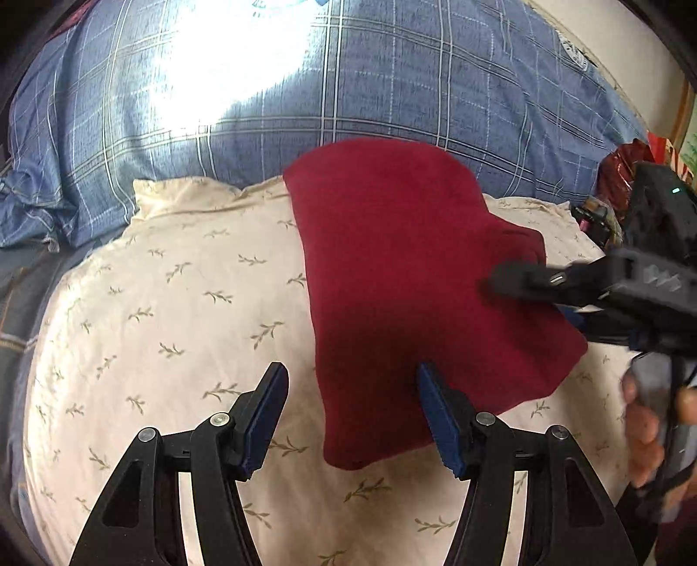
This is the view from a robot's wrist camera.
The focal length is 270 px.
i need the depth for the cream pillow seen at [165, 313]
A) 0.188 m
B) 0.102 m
A

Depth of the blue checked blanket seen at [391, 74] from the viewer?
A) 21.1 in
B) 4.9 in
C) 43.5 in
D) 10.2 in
D

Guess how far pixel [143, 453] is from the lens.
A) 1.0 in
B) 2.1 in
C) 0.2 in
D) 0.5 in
B

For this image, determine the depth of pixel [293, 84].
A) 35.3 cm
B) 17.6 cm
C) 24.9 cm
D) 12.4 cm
C

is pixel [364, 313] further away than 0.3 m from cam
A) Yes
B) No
B

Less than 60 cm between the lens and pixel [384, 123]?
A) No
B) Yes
B

